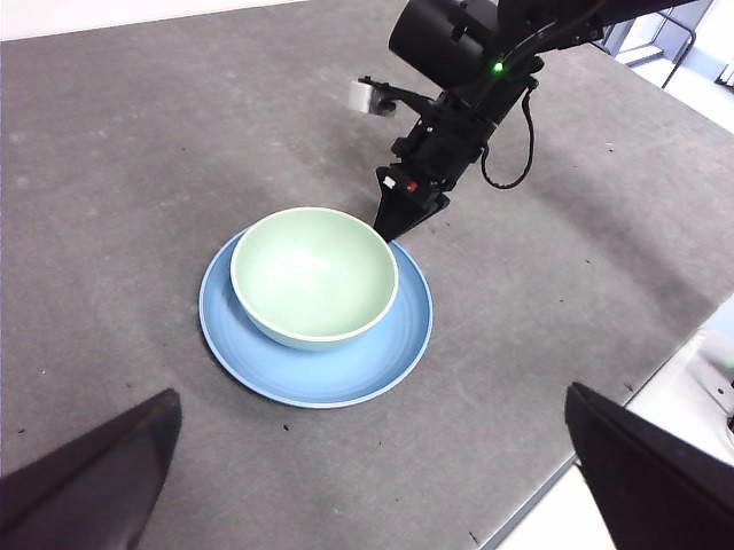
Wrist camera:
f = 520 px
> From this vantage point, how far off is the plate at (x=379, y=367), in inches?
17.4
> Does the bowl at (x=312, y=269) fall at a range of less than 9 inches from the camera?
No
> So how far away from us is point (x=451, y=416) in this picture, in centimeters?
43.5
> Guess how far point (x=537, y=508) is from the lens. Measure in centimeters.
40.0
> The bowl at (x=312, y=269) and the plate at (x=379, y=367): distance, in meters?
0.115
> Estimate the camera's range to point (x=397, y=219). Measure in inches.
20.2
